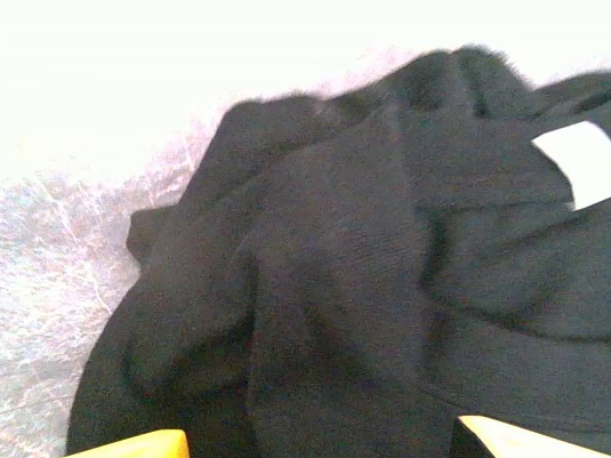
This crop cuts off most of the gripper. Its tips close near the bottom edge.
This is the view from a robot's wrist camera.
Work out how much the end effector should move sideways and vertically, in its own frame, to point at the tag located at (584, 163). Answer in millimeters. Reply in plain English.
To center the tag located at (584, 163) on the tool axis, the gripper moves 86 mm to the right and 41 mm up.

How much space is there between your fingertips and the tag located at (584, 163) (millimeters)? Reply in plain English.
The tag located at (584, 163) sits 124 mm from the gripper's fingertips.

